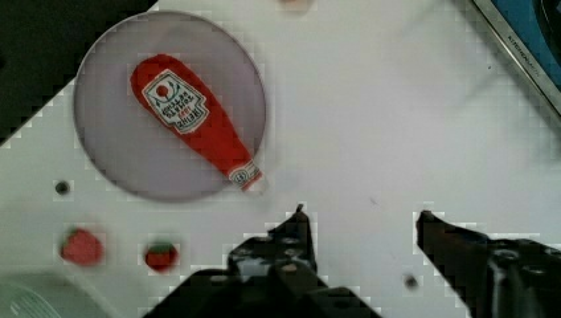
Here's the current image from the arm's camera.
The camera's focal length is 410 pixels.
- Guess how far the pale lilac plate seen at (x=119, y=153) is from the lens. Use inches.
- 20.8 inches.
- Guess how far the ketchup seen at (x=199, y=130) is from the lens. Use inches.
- 19.3 inches.
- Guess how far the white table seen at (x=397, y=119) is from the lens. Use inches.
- 21.0 inches.
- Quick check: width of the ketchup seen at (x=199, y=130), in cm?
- 6.1 centimetres.
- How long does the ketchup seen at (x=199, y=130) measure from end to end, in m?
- 0.198 metres.
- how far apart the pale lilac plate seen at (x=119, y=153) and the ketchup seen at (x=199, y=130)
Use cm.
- 11.9 centimetres.
